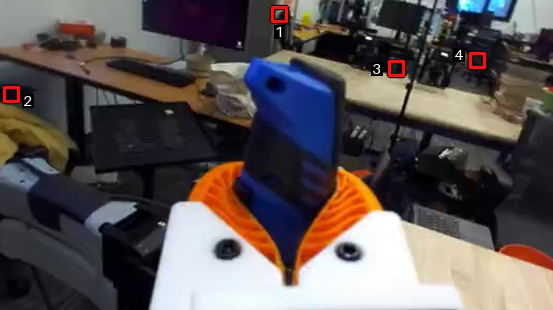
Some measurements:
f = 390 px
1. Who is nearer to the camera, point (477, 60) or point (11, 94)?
Point (11, 94), by the look of it.
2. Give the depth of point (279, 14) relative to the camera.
Point (279, 14) sits about 2.93 metres away.
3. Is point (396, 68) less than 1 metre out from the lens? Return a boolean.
false
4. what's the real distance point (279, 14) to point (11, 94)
Around 1.92 metres.
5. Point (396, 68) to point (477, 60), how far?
Roughly 2.80 metres in a straight line.
